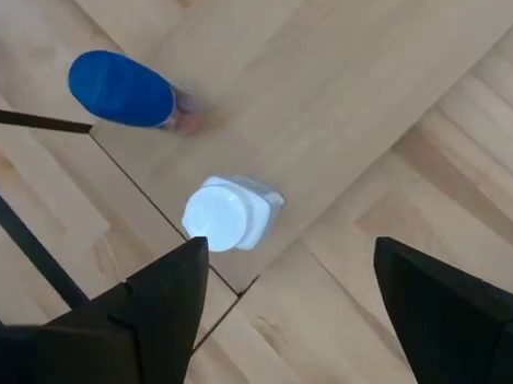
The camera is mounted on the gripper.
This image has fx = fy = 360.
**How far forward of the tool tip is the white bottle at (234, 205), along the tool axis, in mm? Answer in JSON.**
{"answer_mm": 93}

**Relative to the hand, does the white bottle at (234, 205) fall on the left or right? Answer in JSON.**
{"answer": "left"}

